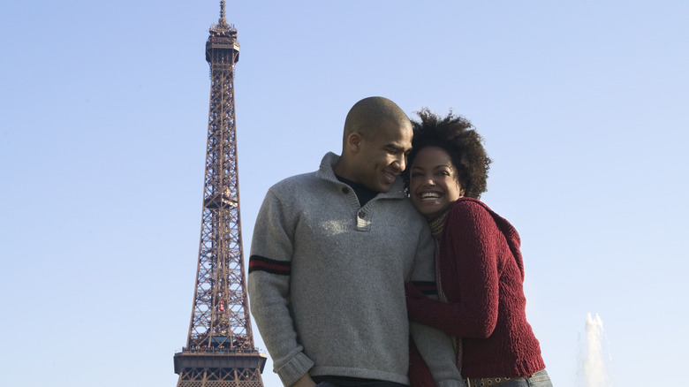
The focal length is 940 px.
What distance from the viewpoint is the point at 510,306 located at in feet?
16.1

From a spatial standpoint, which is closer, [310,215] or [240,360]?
[310,215]

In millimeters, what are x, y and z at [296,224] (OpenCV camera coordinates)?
(-265, 172, 5145)

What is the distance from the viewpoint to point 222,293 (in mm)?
60625

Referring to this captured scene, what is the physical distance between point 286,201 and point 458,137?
113 centimetres

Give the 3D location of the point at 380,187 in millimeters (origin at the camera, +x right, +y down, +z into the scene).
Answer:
(201, -32, 5250)

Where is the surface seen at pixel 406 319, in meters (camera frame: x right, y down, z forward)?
(0.34, 0.68, 5.08)

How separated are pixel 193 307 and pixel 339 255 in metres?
57.0

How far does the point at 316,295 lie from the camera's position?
4988mm

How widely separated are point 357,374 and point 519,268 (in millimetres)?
1095

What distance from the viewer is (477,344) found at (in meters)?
4.95

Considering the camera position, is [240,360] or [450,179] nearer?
[450,179]

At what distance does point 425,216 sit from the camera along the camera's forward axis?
17.9ft

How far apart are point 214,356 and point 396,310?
54.2m

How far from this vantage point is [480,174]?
5.60m

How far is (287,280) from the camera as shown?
5117 mm

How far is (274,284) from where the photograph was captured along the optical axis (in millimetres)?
5051

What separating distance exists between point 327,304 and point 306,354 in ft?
0.94

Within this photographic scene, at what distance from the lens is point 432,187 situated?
5352mm

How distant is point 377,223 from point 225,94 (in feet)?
202
